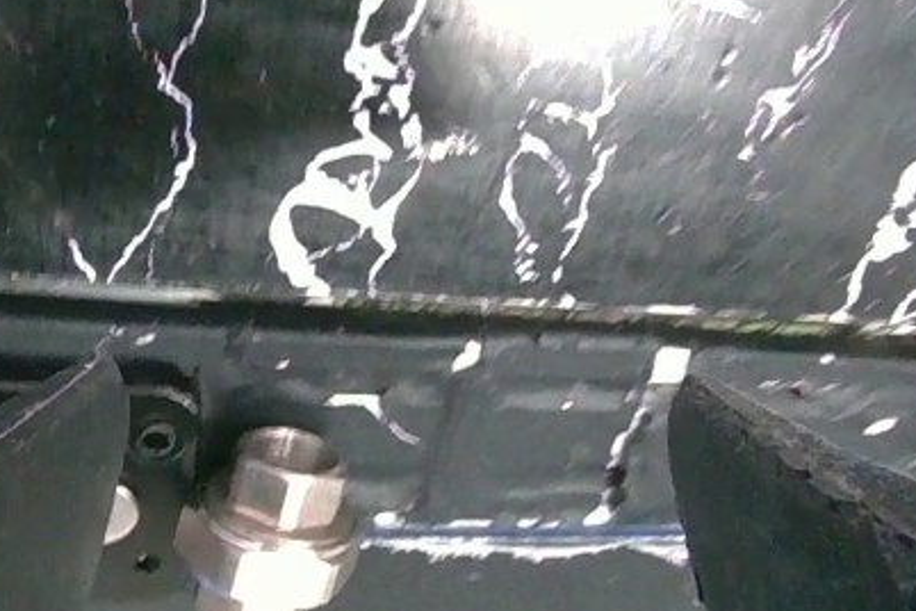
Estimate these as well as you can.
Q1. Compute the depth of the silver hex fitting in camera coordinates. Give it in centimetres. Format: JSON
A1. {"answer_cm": 21.4}

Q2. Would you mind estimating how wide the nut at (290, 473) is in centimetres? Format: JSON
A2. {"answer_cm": 2.5}

